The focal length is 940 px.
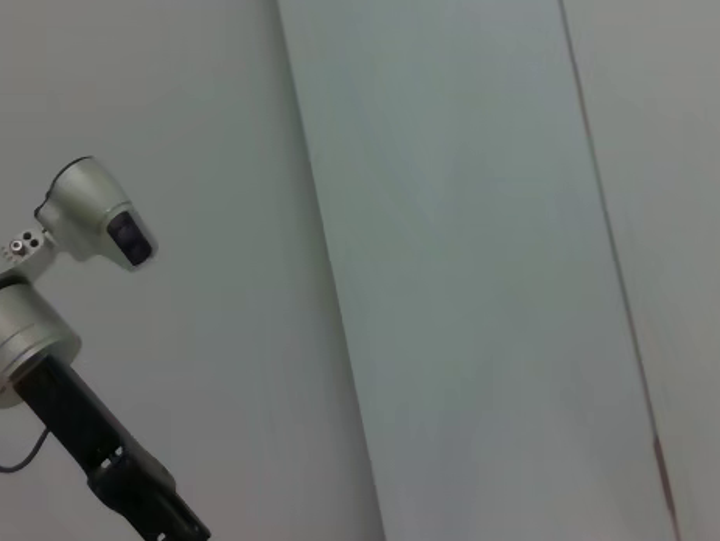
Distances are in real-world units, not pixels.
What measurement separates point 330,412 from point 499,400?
25.9cm

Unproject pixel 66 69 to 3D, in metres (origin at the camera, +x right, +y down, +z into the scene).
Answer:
(-0.267, -0.183, 0.853)

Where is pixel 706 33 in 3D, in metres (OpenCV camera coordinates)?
(0.192, -0.131, 0.522)

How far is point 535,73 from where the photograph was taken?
64.4 centimetres

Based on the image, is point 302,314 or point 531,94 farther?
point 302,314

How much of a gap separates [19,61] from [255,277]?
0.965ft

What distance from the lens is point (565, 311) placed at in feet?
2.181

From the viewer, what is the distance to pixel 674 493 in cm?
61.0

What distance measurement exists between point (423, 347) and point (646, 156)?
318 millimetres

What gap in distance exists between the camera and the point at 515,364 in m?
0.726

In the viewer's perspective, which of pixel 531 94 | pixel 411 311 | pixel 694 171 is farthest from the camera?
pixel 411 311

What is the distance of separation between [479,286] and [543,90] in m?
0.174

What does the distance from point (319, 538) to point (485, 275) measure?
0.365m

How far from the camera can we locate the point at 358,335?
36.86 inches

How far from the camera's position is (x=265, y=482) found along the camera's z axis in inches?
36.49

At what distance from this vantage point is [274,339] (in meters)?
0.941

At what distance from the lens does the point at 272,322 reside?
0.940 m

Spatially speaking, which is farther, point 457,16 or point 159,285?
point 159,285

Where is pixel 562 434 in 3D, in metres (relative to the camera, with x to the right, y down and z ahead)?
(0.147, 0.119, 0.693)

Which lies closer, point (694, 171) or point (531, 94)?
point (694, 171)

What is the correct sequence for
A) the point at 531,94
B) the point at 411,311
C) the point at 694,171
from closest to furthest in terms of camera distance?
the point at 694,171 → the point at 531,94 → the point at 411,311

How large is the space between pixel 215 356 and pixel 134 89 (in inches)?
10.46

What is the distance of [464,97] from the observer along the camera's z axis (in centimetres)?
71.7
